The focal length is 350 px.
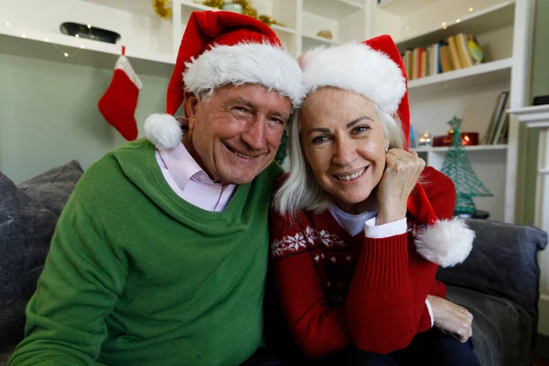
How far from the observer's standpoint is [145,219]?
832 millimetres

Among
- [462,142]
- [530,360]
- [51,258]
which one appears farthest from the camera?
[462,142]

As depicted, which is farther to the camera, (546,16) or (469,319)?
(546,16)

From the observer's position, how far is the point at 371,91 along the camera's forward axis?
0.95 metres

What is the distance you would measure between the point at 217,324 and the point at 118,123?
5.88 feet

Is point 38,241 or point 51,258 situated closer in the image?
point 51,258

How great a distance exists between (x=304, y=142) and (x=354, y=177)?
182 mm

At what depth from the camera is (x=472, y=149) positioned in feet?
8.25

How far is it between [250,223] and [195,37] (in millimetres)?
564

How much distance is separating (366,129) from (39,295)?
0.87m

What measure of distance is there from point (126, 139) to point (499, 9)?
265 centimetres

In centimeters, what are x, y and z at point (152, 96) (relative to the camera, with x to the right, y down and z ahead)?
(-95, -67, 272)

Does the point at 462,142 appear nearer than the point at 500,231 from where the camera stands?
No

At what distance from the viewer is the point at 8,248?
0.94m

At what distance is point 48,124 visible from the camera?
91.5 inches

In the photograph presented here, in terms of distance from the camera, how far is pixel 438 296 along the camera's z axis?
1.16 metres

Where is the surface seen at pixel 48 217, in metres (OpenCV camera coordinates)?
(-0.68, 0.10, 1.05)

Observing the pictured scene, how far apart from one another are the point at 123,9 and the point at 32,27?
0.59m

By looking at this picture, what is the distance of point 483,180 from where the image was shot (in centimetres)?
274

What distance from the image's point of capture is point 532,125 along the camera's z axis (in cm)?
191

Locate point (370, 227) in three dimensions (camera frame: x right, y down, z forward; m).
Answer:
(0.24, 0.11, 0.89)

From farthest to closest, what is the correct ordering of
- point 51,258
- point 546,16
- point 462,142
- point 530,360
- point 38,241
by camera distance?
point 462,142 > point 546,16 > point 530,360 > point 38,241 > point 51,258

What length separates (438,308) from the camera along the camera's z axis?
1.02 m
